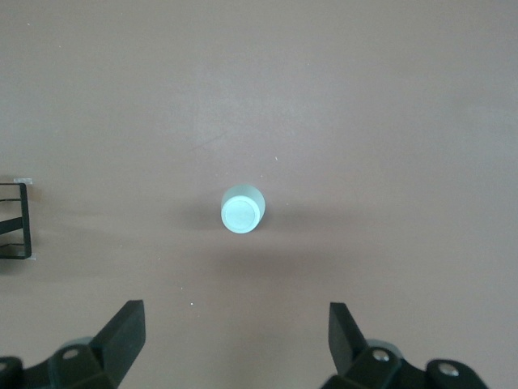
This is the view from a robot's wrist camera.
The distance between the lens and the light blue cup is 45.4 centimetres.
To line up on the light blue cup, the camera view shows the gripper should go up.
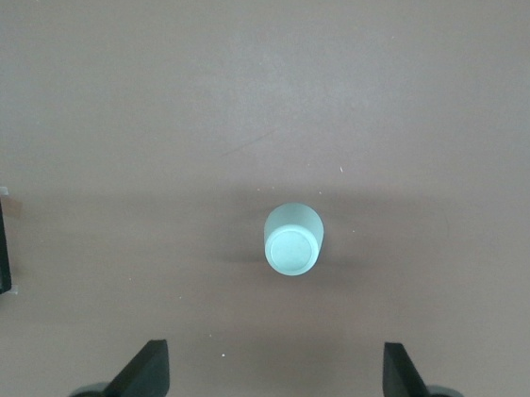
The distance between the lens and the light blue cup is 37.8 centimetres.
To line up on the light blue cup, the camera view shows the gripper should go up.
